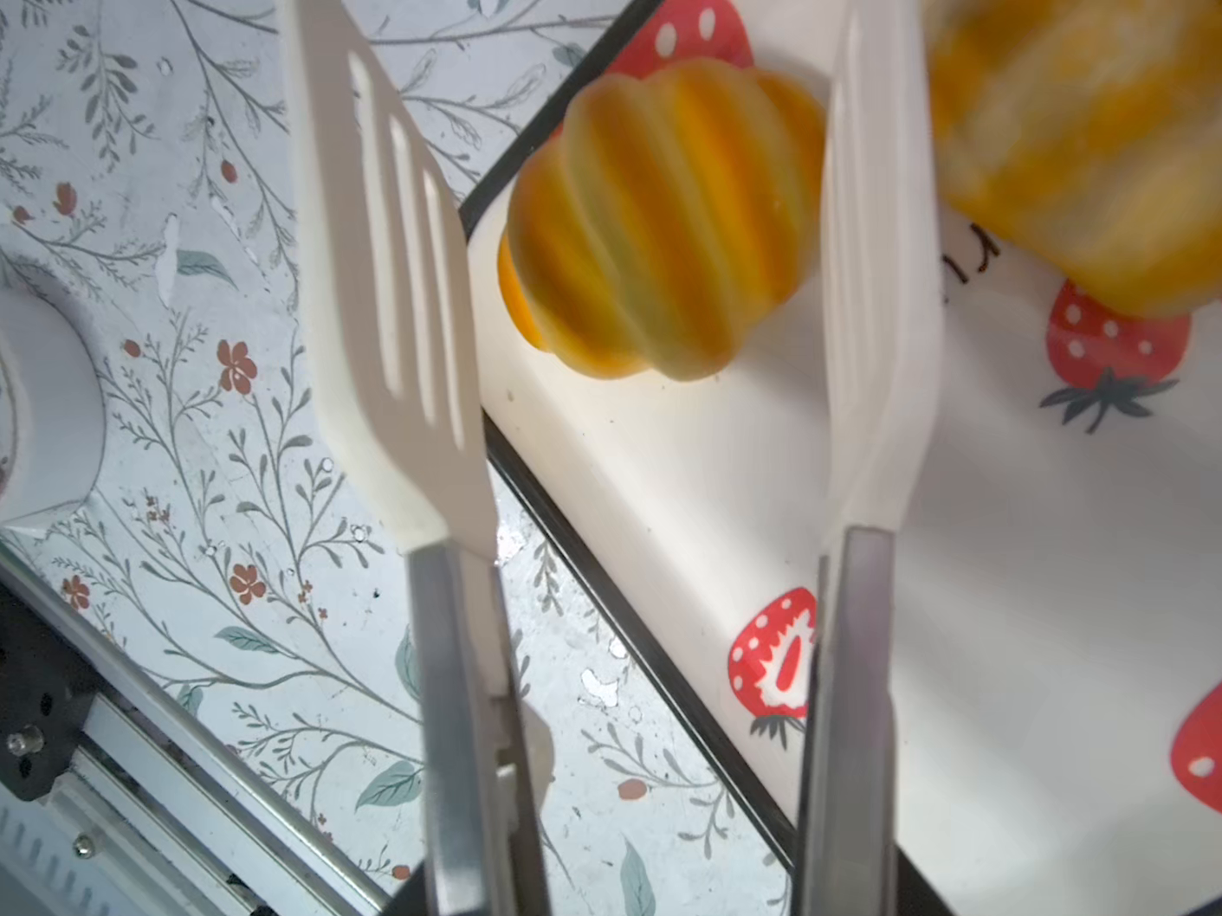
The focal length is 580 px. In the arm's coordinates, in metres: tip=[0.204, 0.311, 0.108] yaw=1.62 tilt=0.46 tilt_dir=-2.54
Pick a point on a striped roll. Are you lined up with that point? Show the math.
Striped roll: at (652, 234)
Going straight down, the gripper lands at: (742, 662)
Error right in the image ≈ -0.014 m
Error up in the image ≈ 0.104 m
Image right, in the arm's axes = (cos(yaw), sin(yaw)) = (cos(1.62), sin(1.62)) = (-0.049, 0.999)
Image up, in the arm's axes = (-sin(yaw), cos(yaw)) = (-0.999, -0.049)
Move = error right × image right + error up × image up = -0.014 × (-0.049, 0.999) + 0.104 × (-0.999, -0.049) = (-0.103, -0.019) m
Goal = tip + move = (0.204, 0.311) + (-0.103, -0.019) = (0.101, 0.292) m
Distance to move = √((-0.103)² + (-0.019)²) = 0.105 m
Lined up (within 0.02 m)? 0.105 ≥ 0.02, so no
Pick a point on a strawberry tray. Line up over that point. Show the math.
Strawberry tray: at (1057, 557)
Going straight down, the gripper lands at: (742, 662)
Error right in the image ≈ 0.086 m
Error up in the image ≈ 0.034 m
Image right, in the arm's axes = (cos(yaw), sin(yaw)) = (cos(1.62), sin(1.62)) = (-0.049, 0.999)
Image up, in the arm's axes = (-sin(yaw), cos(yaw)) = (-0.999, -0.049)
Move = error right × image right + error up × image up = 0.086 × (-0.049, 0.999) + 0.034 × (-0.999, -0.049) = (-0.038, 0.084) m
Goal = tip + move = (0.204, 0.311) + (-0.038, 0.084) = (0.166, 0.395) m
Distance to move = √((-0.038)² + 0.084²) = 0.092 m
Lined up before moving (within 0.02 m)? 0.092 ≥ 0.02, so no
